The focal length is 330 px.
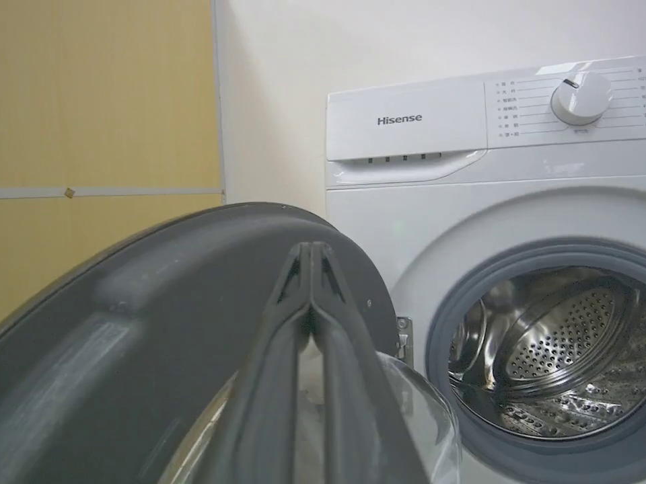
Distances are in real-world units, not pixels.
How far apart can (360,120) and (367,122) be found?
10mm

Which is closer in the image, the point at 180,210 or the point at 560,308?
the point at 560,308

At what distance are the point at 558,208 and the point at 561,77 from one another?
15.0 centimetres

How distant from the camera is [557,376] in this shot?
682 mm

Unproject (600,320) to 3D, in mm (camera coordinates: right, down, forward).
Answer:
(539, 154, 630)

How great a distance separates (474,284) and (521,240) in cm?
7.7

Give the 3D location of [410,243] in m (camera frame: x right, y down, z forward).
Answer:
(0.112, 0.001, 0.425)

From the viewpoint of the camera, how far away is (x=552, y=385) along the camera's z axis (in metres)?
0.69

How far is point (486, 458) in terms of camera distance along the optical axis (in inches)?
17.74

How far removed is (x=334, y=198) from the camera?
0.45m

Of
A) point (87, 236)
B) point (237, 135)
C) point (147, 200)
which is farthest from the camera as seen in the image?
point (237, 135)

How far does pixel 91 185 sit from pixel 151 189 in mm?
156

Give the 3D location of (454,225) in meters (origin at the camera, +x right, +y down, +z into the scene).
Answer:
(0.163, -0.021, 0.410)

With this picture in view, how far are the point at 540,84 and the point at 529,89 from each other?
13 millimetres

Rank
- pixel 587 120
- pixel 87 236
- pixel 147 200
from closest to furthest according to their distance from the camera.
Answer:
pixel 587 120
pixel 87 236
pixel 147 200

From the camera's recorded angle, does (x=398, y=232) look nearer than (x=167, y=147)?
Yes

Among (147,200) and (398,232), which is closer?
(398,232)

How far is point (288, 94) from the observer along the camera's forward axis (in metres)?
1.00

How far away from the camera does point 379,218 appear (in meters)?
0.43

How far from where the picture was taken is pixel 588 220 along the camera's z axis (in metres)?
0.38

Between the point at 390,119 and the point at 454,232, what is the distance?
168 mm

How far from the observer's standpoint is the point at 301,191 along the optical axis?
1.03 meters

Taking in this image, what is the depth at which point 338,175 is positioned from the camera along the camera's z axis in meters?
0.46
